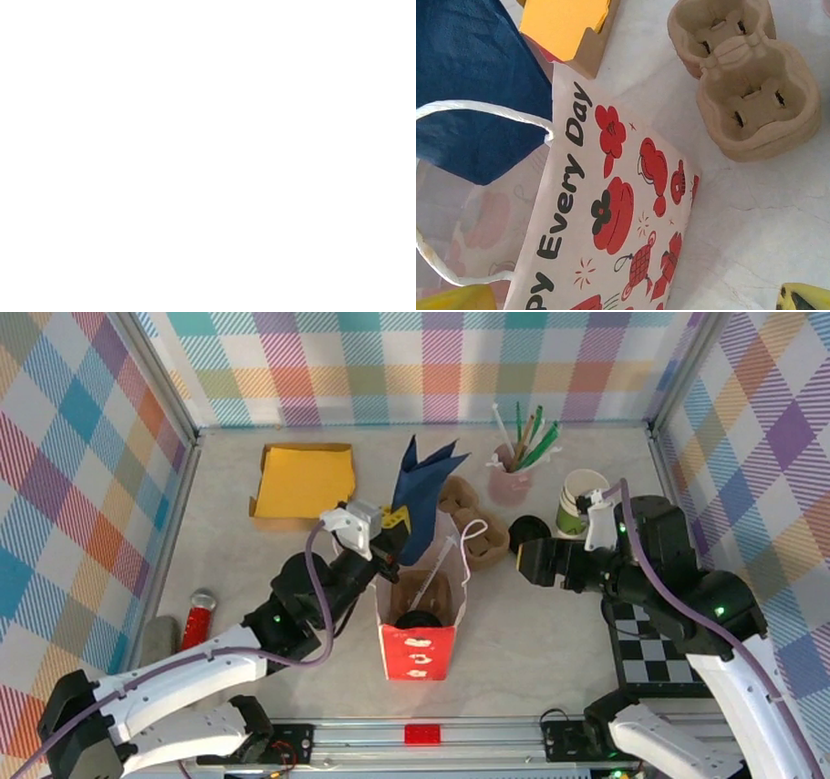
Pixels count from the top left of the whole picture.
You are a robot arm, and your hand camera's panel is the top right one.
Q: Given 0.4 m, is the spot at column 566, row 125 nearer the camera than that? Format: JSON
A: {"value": true}
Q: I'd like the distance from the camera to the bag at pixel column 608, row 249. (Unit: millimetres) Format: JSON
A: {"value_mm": 260}
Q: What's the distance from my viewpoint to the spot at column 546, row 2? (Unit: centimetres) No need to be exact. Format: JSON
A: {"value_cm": 67}
